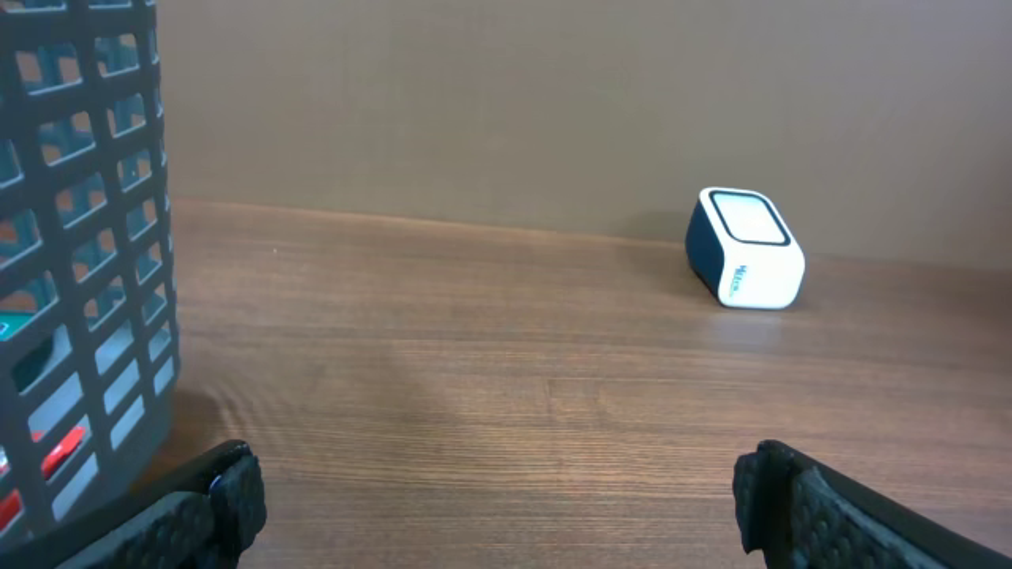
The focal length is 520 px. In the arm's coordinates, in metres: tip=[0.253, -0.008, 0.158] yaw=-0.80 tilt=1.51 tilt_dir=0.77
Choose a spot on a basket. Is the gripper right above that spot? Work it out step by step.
Basket: at (89, 331)
Where the gripper would land: below the image
Error right in the image ≈ -0.162 m
Error up in the image ≈ 0.103 m
Image right, in the arm's axes = (cos(yaw), sin(yaw)) = (cos(-0.80), sin(-0.80)) = (0.697, -0.717)
Image up, in the arm's axes = (-sin(yaw), cos(yaw)) = (0.717, 0.697)
Move = error right × image right + error up × image up = -0.162 × (0.697, -0.717) + 0.103 × (0.717, 0.697) = (-0.039, 0.188) m
New position = tip + move = (0.253, -0.008) + (-0.039, 0.188) = (0.214, 0.180) m
Distance to move = √((-0.039)² + 0.188²) = 0.192 m
Lined up (within 0.02 m)? 0.192 ≥ 0.02, so no
